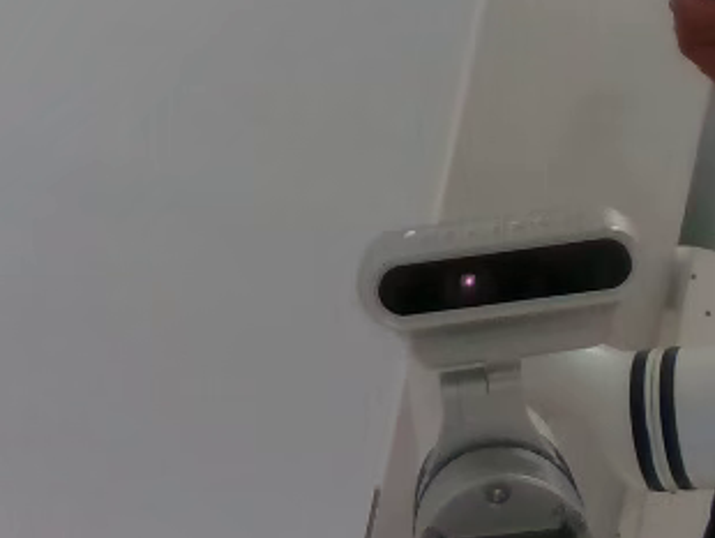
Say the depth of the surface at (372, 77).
86.0 centimetres.

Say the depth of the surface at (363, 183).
86.1 centimetres.

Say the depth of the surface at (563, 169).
193.1 centimetres.

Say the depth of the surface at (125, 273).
86.1 centimetres.

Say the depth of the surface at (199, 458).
86.1 centimetres.

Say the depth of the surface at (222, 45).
85.9 centimetres.

